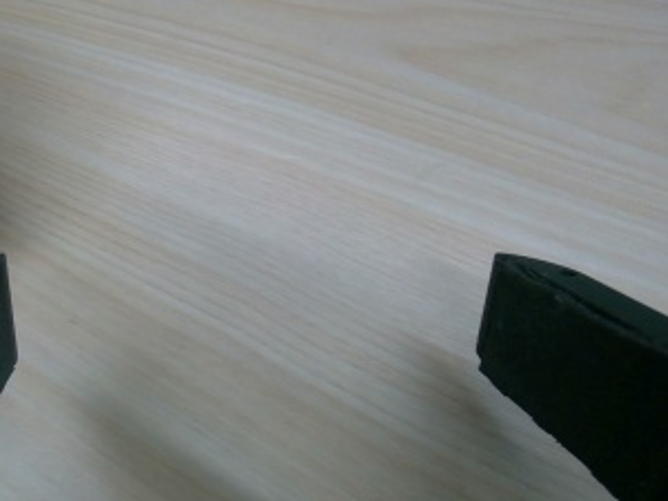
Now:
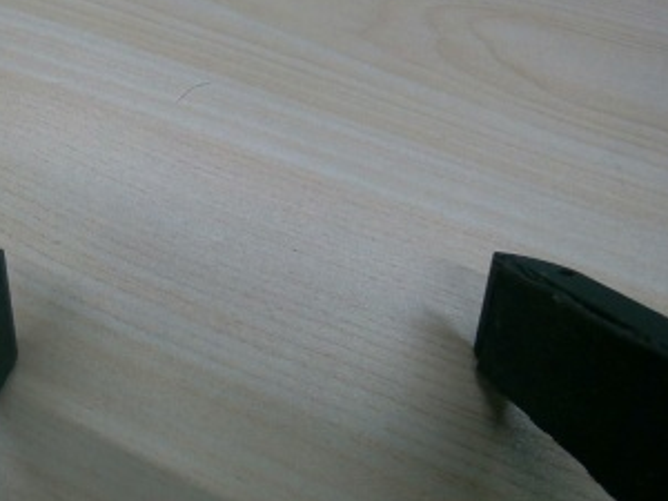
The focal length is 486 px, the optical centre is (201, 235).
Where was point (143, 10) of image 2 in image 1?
[366, 84]
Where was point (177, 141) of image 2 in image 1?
[417, 224]
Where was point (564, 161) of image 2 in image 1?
out of view
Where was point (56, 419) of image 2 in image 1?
out of view
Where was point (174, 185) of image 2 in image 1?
[420, 272]
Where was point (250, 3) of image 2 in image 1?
[479, 76]
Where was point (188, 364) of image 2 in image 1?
[456, 466]
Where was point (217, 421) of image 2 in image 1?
out of view
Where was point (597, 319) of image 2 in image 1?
on the gripper
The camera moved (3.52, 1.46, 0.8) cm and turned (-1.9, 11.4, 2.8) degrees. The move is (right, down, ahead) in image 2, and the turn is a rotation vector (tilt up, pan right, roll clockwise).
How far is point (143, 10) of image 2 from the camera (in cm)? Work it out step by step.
Match in image 1: (366, 84)
Lens distortion: small
Without the rotation = (366, 84) rotated by (1.9, -11.4, -2.8) degrees = (257, 68)
Shift in x = 257 − 143 = 114 px
Pixels from centre = 257 − 201 = 56 px
Depth = (focal length × move right − pixels from centre × move ahead) ÷ shift = (486 × 3.52 − 56 × 0.8) ÷ 114 = (1710.72 − 44.8) ÷ 114 = 1665.92 ÷ 114 = 14.6 cm
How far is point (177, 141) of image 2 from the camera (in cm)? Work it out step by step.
Match in image 1: (417, 224)
Lens distortion: small
Without the rotation = (417, 224) rotated by (1.9, -11.4, -2.8) degrees = (308, 201)
Shift in x = 308 − 177 = 131 px
Pixels from centre = 308 − 201 = 107 px
Depth = (focal length × move right − pixels from centre × move ahead) ÷ shift = (486 × 3.52 − 107 × 0.8) ÷ 131 = (1710.72 − 85.6) ÷ 131 = 1625.12 ÷ 131 = 12.4 cm
